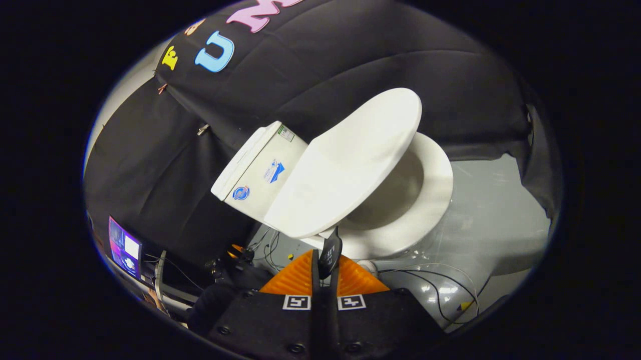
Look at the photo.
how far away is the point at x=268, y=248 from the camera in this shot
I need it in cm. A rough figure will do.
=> 114 cm
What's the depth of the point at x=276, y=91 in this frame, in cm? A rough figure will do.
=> 64 cm
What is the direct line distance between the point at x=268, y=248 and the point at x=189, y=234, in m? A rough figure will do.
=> 0.68 m
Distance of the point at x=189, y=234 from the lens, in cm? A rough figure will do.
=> 91 cm
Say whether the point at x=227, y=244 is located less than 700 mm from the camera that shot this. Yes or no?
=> no
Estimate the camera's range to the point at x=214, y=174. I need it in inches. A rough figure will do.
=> 43 in
